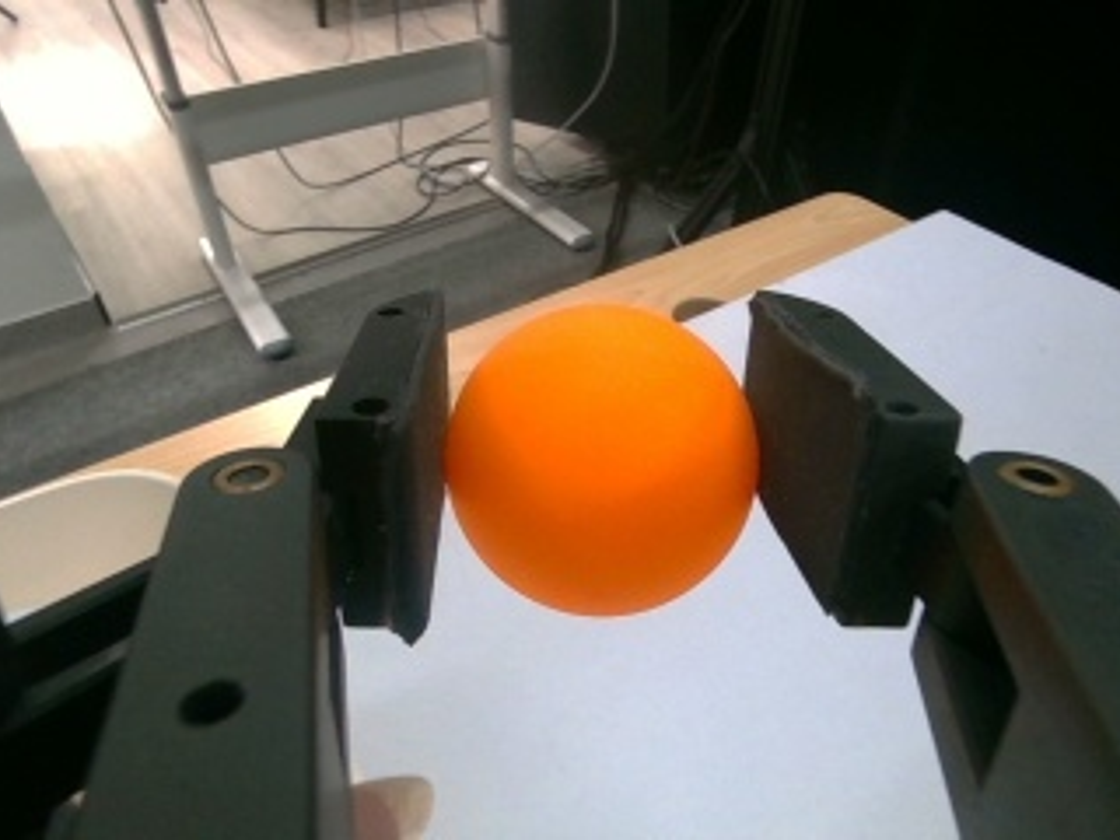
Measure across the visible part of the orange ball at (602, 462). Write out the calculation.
Physical size: about 4.5 cm
Edge pixels: (602, 306), (602, 614)
Size in pixels = 614 - 306 = 308 px
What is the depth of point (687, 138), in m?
1.874
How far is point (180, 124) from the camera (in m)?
1.536
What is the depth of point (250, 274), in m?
1.812
